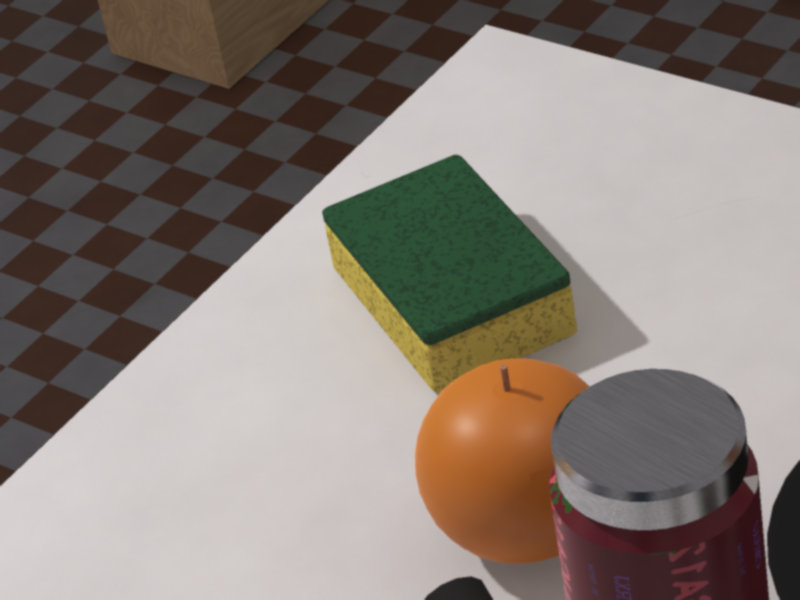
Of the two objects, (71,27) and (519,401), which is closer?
(519,401)

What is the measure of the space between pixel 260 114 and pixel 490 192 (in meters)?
1.71

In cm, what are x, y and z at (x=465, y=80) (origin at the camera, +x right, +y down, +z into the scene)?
(2.8, -9.5, 115.9)

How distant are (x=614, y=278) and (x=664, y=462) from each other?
0.29 metres

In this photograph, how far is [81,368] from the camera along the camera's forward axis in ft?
8.10

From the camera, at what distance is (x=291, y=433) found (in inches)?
39.34

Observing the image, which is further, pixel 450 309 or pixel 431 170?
pixel 431 170

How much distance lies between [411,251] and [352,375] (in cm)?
5.2

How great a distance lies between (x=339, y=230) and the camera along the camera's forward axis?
3.412 ft

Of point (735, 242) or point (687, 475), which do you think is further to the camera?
point (735, 242)

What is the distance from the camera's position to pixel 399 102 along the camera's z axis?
2.72 metres

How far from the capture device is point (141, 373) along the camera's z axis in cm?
103.9

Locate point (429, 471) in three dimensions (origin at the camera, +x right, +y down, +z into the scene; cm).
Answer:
(1.0, 5.8, 90.4)

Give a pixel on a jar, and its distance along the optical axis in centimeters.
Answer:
(657, 492), 75.1 centimeters

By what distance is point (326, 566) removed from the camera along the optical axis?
94.2 centimetres

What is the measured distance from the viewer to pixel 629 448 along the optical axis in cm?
76.6

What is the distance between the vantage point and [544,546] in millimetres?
900

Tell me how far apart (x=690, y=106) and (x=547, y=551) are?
0.28 m
